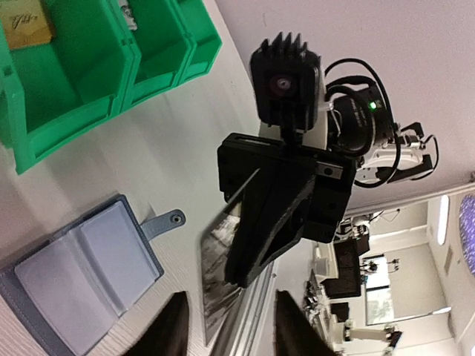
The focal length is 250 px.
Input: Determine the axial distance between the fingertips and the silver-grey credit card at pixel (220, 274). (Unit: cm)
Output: 3.4 centimeters
